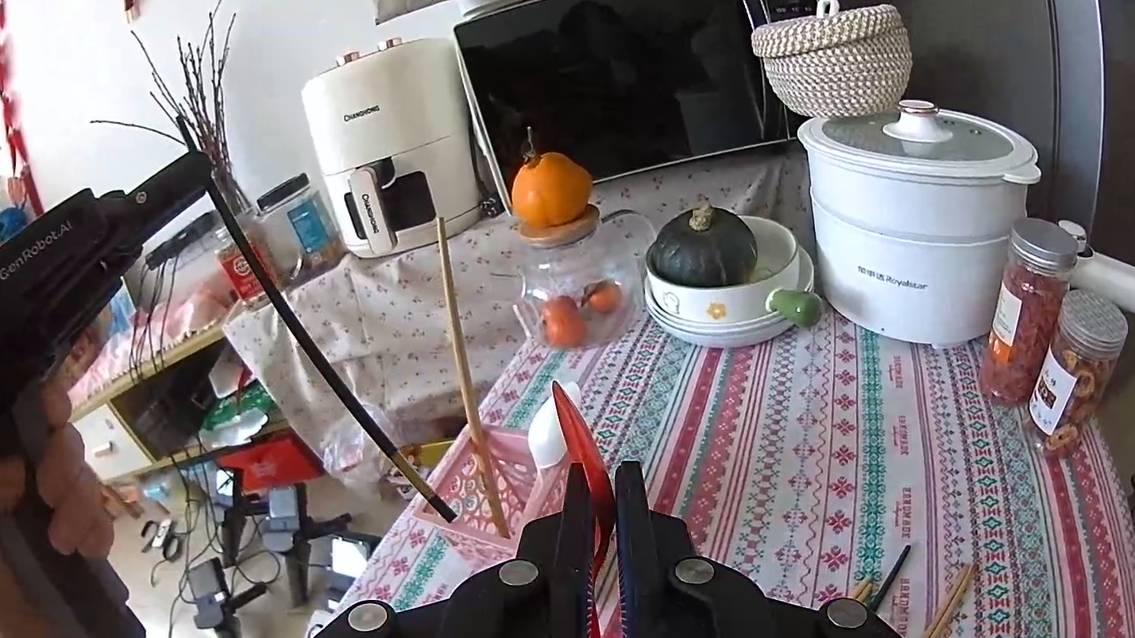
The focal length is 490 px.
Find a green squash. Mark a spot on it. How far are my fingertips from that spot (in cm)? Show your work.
Where the fingertips would meet: pixel (611, 486), depth: about 12.9 cm
Green squash: pixel (708, 247), depth: about 42.5 cm
Forward = object depth - fingertip depth = 42.5 - 12.9 = 29.6 cm
Right of the fingertips: about 8.8 cm
Down from the fingertips: about -13.0 cm
Total distance = sqrt(forward^2 + right^2 + down^2) = sqrt(29.6^2 + 8.8^2 + (-13.0)^2) = 33.5 cm
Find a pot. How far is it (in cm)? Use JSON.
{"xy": [920, 193], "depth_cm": 29.6}
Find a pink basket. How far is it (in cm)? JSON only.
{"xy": [456, 482], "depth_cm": 28.4}
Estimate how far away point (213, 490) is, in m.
0.774
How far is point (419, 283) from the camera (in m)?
0.649
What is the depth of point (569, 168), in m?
0.443
